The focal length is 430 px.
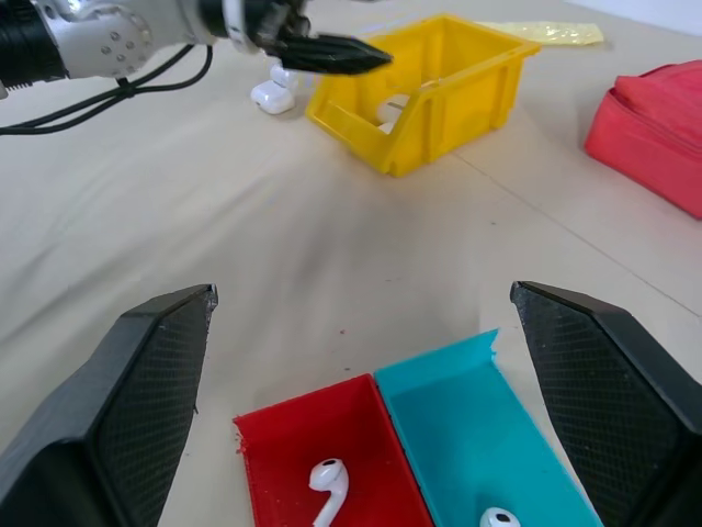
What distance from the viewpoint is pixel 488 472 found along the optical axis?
21.1 cm

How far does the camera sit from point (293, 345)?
0.905ft

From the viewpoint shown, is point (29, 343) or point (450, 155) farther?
point (450, 155)

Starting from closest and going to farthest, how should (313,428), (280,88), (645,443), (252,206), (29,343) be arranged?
1. (645,443)
2. (313,428)
3. (29,343)
4. (252,206)
5. (280,88)

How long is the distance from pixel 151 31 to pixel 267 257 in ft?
0.544

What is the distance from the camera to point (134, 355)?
6.6cm

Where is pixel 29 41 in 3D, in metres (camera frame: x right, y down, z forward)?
(-0.180, -0.126, 0.245)

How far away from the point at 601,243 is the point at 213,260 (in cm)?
29.2

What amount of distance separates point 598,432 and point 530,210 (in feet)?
1.004

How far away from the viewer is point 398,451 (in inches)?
8.13

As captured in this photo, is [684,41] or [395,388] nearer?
[395,388]

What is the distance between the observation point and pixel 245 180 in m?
0.398

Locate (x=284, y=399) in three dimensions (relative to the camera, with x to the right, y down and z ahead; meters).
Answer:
(-0.035, 0.080, 0.254)

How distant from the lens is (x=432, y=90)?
13.28 inches

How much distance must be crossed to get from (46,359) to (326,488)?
0.206 metres

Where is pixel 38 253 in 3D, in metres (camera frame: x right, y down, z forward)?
(-0.249, -0.008, 0.350)

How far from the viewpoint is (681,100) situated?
34.1 centimetres

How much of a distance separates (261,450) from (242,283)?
12.3cm

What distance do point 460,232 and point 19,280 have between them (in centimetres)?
34.2

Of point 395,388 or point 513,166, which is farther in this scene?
point 513,166

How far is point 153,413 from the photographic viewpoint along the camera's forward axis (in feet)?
0.226

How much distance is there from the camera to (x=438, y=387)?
0.794ft

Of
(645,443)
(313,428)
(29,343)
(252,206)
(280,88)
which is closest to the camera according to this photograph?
(645,443)
